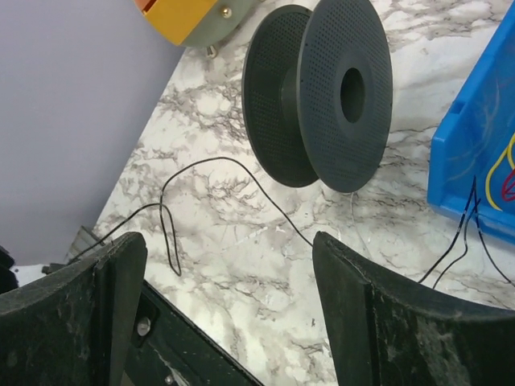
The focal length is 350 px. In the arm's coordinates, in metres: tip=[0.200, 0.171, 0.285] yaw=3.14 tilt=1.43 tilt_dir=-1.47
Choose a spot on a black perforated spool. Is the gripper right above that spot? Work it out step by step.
Black perforated spool: pixel (269, 112)
Where the gripper would land: (408, 325)
Gap right in the image ≈ -0.049 m
Gap up in the image ≈ 0.195 m
Image right, in the arm's axes = (cos(yaw), sin(yaw)) = (cos(3.14), sin(3.14)) = (-1.000, 0.002)
Image up, in the arm's axes = (-sin(yaw), cos(yaw)) = (-0.002, -1.000)
Move = gap right × image right + gap up × image up = -0.049 × (-1.000, 0.002) + 0.195 × (-0.002, -1.000) = (0.049, -0.195) m
Goal = tip + move = (0.200, 0.171) + (0.049, -0.195) = (0.249, -0.024) m
Distance to move = √(0.049² + (-0.195)²) = 0.201 m
Lined up (within 0.02 m)? 0.201 ≥ 0.02, so no
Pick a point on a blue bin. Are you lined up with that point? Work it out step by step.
Blue bin: pixel (478, 125)
Where the gripper would land: (408, 325)
Gap right in the image ≈ 0.112 m
Gap up in the image ≈ 0.139 m
Image right, in the arm's axes = (cos(yaw), sin(yaw)) = (cos(3.14), sin(3.14)) = (-1.000, 0.002)
Image up, in the arm's axes = (-sin(yaw), cos(yaw)) = (-0.002, -1.000)
Move = gap right × image right + gap up × image up = 0.112 × (-1.000, 0.002) + 0.139 × (-0.002, -1.000) = (-0.112, -0.139) m
Goal = tip + move = (0.200, 0.171) + (-0.112, -0.139) = (0.088, 0.032) m
Distance to move = √((-0.112)² + (-0.139)²) = 0.179 m
Lined up (within 0.02 m)? 0.179 ≥ 0.02, so no
